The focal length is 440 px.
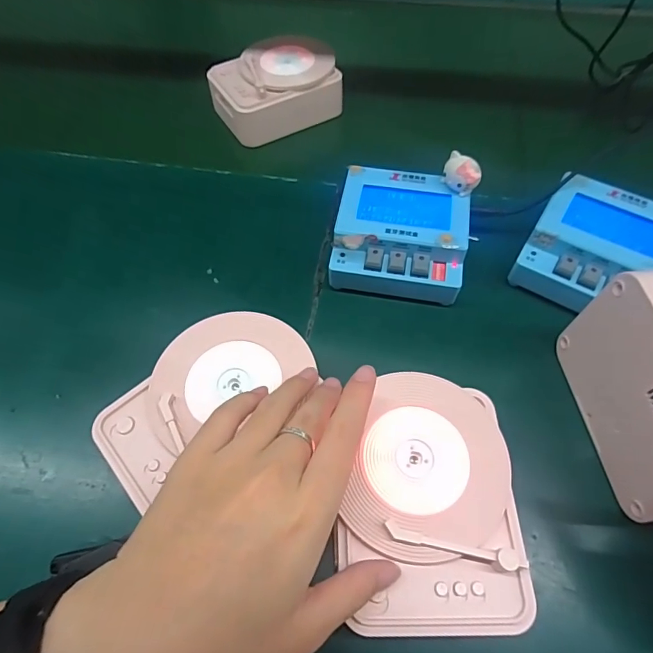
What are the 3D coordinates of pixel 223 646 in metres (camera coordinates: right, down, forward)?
(-0.036, 0.113, 0.155)

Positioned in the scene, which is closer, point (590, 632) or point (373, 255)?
point (590, 632)

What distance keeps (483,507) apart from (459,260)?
0.18 metres

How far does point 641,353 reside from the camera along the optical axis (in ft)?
0.80

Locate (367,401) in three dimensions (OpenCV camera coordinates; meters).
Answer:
(0.020, 0.037, 0.216)

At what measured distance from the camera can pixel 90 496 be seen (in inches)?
11.12

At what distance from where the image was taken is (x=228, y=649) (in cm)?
15.6

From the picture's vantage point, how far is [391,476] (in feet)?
0.79

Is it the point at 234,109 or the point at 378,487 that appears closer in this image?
the point at 378,487

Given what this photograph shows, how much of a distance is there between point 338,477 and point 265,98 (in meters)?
0.40

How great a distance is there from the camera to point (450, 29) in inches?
23.88

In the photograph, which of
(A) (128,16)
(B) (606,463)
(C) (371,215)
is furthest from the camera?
(A) (128,16)

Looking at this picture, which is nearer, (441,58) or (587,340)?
(587,340)

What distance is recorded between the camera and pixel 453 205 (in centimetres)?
34.3

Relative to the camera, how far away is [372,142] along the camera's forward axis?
68.8cm

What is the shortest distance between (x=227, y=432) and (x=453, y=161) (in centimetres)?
26.3

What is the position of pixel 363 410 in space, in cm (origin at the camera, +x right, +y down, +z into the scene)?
(1.8, 4.1, 21.3)

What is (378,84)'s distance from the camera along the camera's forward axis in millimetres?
672

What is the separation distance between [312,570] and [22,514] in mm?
211

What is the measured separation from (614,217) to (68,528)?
443mm

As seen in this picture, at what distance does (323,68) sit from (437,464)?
424 mm

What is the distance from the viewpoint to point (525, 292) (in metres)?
0.35

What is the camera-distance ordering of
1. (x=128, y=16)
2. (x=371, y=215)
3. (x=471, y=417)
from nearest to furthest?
(x=471, y=417) → (x=371, y=215) → (x=128, y=16)
